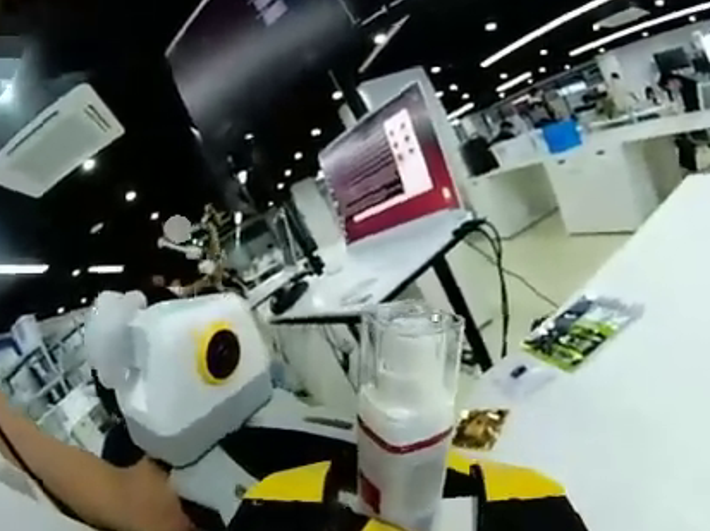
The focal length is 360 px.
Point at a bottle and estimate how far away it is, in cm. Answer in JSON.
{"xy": [410, 347], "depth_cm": 10.3}
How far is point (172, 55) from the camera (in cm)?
55.6
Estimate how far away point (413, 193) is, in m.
0.595
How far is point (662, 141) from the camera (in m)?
2.380
